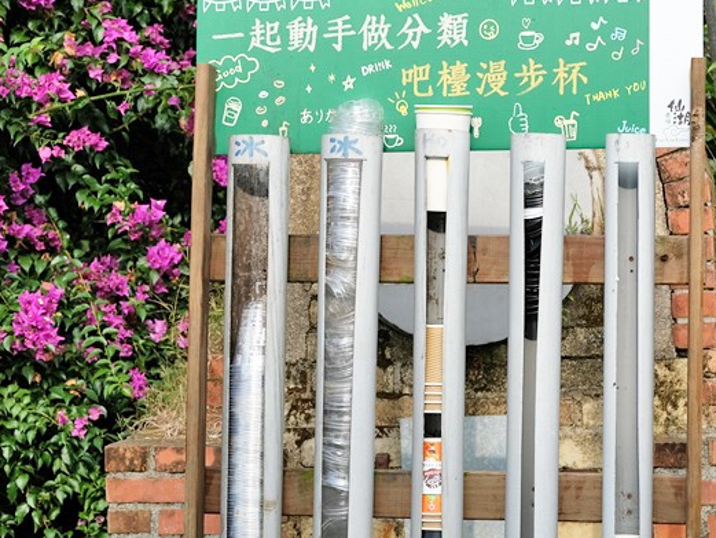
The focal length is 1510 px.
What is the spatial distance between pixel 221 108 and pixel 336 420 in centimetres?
88

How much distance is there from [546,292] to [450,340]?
0.78ft

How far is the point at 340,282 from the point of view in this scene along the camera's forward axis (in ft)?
11.1

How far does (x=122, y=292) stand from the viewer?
4.76 m

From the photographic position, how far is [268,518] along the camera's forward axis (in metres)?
3.39

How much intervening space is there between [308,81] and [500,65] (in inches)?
18.5

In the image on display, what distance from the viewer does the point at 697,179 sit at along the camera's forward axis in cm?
319

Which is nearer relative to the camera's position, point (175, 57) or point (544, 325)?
point (544, 325)

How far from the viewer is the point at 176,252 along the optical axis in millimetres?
4835

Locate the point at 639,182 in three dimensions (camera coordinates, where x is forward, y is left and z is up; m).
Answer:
(3.29, -0.61, 0.19)

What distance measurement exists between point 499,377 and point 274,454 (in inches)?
33.2

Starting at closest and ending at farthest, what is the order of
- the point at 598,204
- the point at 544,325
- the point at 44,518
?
the point at 544,325 → the point at 598,204 → the point at 44,518

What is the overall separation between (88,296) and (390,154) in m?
1.40

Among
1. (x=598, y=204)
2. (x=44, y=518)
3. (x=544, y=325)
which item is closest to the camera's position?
(x=544, y=325)

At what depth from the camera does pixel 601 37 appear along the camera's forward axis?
364 centimetres

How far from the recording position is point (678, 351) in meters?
4.00

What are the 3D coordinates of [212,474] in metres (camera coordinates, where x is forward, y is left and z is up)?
(3.48, 0.34, -0.47)

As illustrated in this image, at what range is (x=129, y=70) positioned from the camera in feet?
16.0

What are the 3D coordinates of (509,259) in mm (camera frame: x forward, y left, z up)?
(3349, -335, 21)

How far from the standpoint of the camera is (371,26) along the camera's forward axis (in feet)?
12.1

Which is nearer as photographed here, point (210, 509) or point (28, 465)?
point (210, 509)

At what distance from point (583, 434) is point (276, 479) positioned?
99cm
